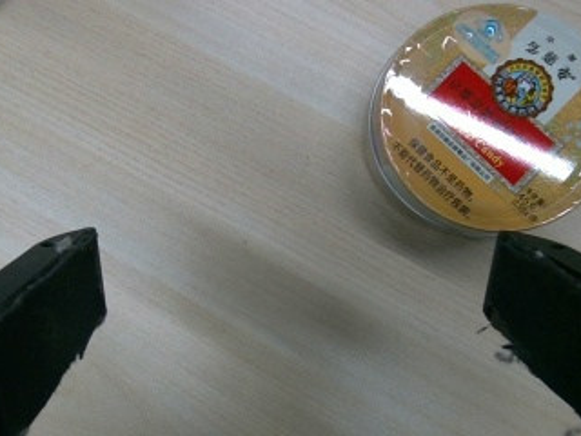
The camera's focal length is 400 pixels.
(1) How far away from the viewer does the spot at (521, 389) sit?
Solution: 0.141 m
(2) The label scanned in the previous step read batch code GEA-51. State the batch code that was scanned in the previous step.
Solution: The scanned batch code was GEA-51.
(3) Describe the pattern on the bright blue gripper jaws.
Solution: The gripper jaws are black, not blue.
(4) Of the two, the round gold-and-red candy tin at (494, 113) and the spot at (129, 51), which one is farther back?
Solution: the spot at (129, 51)
(5) I want to know how far the spot at (393, 40) is from the spot at (521, 389).
Solution: 0.131 m
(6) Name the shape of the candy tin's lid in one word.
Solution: Round
(7) Need depth of the spot at (391, 177) from the camera.
Solution: 0.124 m
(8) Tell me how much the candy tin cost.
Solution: I can't tell the tin's price from this photo.
